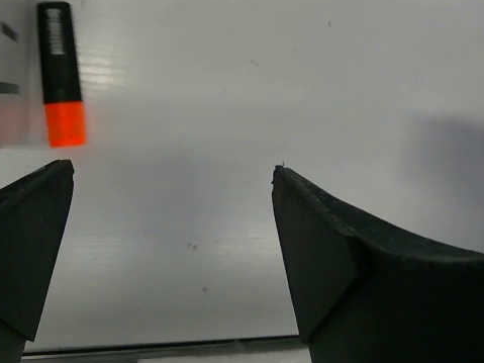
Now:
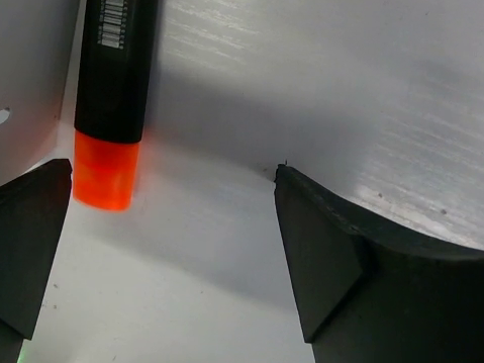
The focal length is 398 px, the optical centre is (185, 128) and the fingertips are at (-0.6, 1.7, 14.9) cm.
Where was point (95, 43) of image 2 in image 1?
[48, 53]
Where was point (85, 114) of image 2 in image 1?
[49, 91]
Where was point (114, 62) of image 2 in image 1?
[61, 62]
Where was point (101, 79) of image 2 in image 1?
[56, 70]
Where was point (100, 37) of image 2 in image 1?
[50, 50]
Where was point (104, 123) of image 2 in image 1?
[61, 93]
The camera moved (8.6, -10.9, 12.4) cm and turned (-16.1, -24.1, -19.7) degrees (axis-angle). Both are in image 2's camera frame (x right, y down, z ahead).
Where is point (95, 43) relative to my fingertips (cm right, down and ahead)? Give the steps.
Same point in image 1: (48, 53)
Lens distortion: small
Corrected for the turn = (48, 53) rotated by (16.1, 24.1, 19.7) degrees = (269, -83)
Parallax in x = 269 - 95 = 174 px
Pixels from centre = 269 - 185 = 84 px
Depth = (focal length * move right - pixels from centre * move ahead) / parallax = (398 * 8.6 - 84 * 12.4) / 174 = (3422.8 - 1041.6) / 174 = 2381.2 / 174 = 13.7 cm
Right of the camera = (x - centre x) * depth / focal length = (95 - 185) * 13.7 / 398 = -3.1 cm
Down from the camera = (y - centre y) * depth / focal length = (43 - 128) * 13.7 / 398 = -2.9 cm
From the fingertips = (right, down, depth) - fingertips = (-3.1, -2.9, 13.7) - (-0.6, 1.7, 14.9) = (-2.5, -4.6, -1.2) cm
If I closed now, would that point be between the fingertips? no
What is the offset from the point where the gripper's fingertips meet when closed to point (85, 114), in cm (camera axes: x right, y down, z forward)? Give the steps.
Same point in image 1: (49, 91)
Lens distortion: small
Corrected for the turn = (49, 91) rotated by (16.1, 24.1, 19.7) degrees = (257, -40)
Parallax in x = 257 - 85 = 172 px
Pixels from centre = 257 - 185 = 72 px
Depth = (focal length * move right - pixels from centre * move ahead) / parallax = (398 * 8.6 - 72 * 12.4) / 172 = (3422.8 - 892.8) / 172 = 2530 / 172 = 14.7 cm
Right of the camera = (x - centre x) * depth / focal length = (85 - 185) * 14.7 / 398 = -3.7 cm
Down from the camera = (y - centre y) * depth / focal length = (114 - 128) * 14.7 / 398 = -0.5 cm
From the fingertips = (right, down, depth) - fingertips = (-3.7, -0.5, 14.7) - (-0.6, 1.7, 14.9) = (-3.1, -2.2, -0.2) cm
If I closed now, would that point be between the fingertips? maybe
